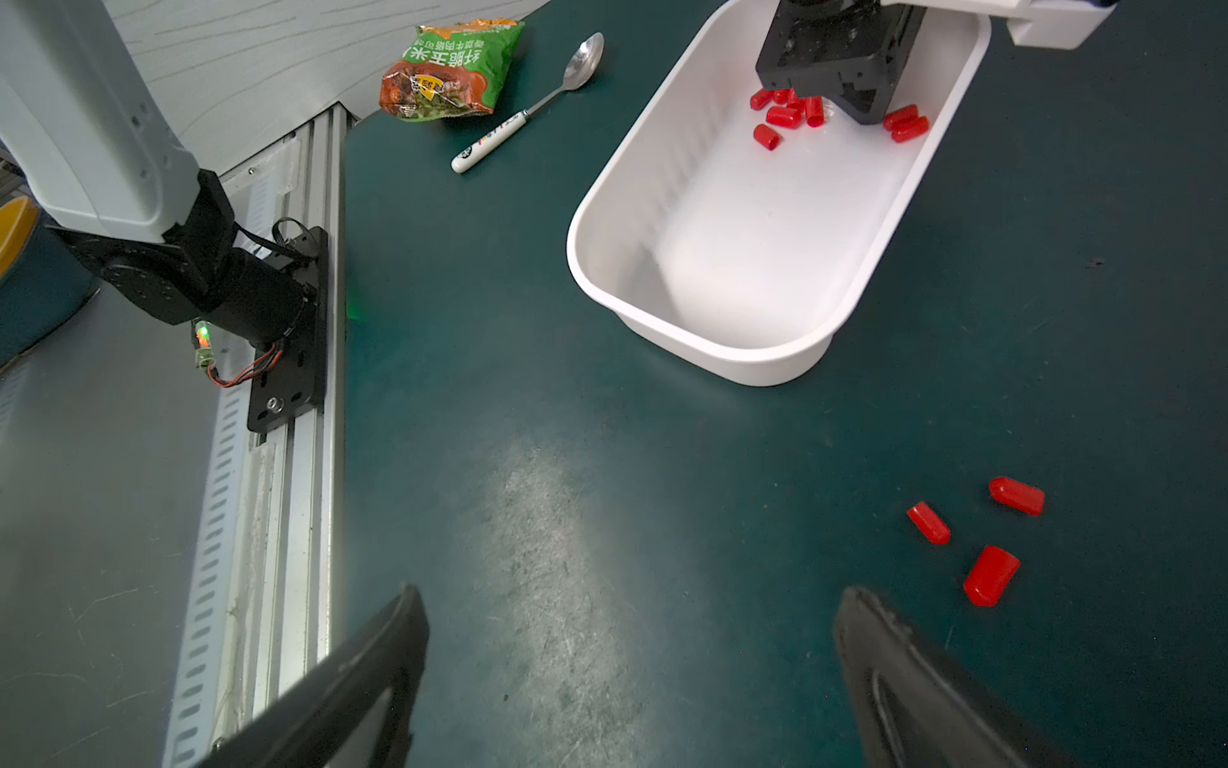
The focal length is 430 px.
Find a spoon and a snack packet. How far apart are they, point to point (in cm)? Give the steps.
Spoon: pixel (582, 65), depth ≈ 42.9 cm
Snack packet: pixel (445, 81), depth ≈ 43.3 cm
Offset across the image ≈ 13.9 cm
Depth offset = 43.3 - 42.9 = 0.4 cm
Distance = √(offset across the image² + depth offset²) = √(13.9² + 0.4²) = 13.9 cm
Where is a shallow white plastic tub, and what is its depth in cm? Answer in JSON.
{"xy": [726, 241], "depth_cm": 31.0}
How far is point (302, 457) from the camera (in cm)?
34.8
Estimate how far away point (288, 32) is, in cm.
48.9
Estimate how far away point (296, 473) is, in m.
0.343
